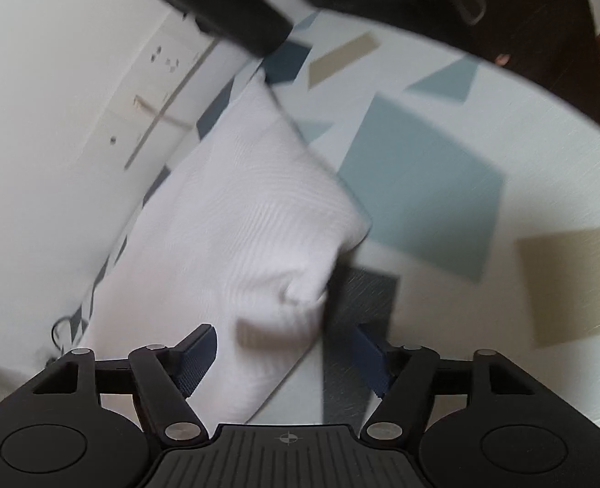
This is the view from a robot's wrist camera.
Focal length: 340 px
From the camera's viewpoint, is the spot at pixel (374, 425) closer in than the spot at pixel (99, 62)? Yes.
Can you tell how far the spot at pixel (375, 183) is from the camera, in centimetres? About 21.6 cm.
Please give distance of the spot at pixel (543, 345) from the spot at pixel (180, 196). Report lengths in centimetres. About 41.7 cm.
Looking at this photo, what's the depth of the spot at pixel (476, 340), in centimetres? About 13.5 cm.
